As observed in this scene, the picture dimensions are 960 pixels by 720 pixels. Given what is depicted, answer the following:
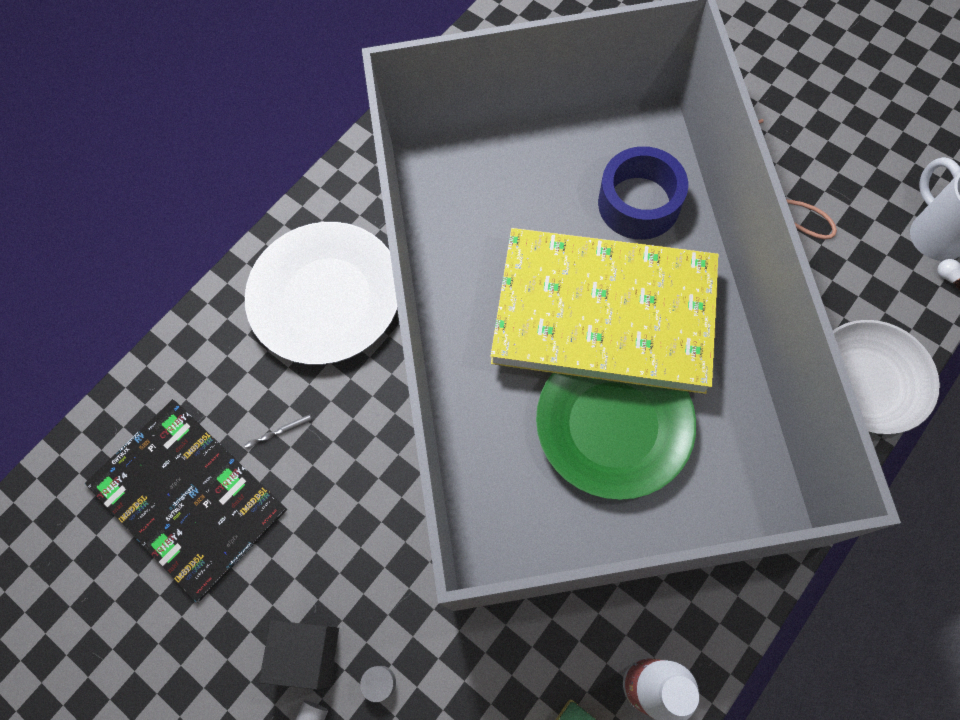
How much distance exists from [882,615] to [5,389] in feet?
6.617

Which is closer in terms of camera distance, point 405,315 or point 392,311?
point 405,315

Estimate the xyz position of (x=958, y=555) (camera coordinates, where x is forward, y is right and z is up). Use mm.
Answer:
(1200, 753, -308)

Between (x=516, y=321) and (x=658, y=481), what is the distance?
0.765ft

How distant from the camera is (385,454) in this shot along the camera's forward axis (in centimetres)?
86.5

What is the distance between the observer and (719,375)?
87.7cm

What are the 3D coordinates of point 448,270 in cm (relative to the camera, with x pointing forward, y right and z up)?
(93.9, -3.9, 11.0)

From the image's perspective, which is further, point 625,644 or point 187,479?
point 187,479

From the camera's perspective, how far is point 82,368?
6.340ft

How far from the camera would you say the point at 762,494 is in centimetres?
82.8

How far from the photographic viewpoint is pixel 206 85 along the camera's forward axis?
2.227 m

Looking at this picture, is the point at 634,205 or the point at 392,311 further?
the point at 634,205

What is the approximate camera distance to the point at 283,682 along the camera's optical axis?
732mm

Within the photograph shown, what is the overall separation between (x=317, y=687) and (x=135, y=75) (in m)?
2.094

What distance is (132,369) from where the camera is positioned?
3.000ft

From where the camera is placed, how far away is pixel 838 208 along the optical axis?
0.949m

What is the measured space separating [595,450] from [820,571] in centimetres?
110.8

